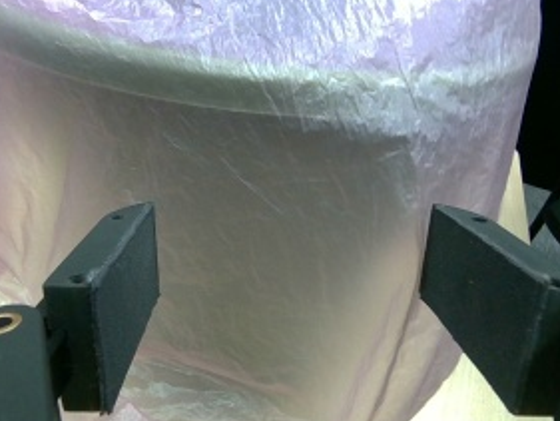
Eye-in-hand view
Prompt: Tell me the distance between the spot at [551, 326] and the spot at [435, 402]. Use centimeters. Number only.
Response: 21.8

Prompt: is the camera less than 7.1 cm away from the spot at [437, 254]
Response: No.

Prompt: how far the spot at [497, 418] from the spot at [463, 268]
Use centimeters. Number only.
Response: 21.9

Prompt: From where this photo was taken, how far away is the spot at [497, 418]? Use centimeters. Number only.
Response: 25.9

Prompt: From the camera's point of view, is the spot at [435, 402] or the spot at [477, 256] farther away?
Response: spot at [435, 402]

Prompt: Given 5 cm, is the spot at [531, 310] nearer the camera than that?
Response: No.

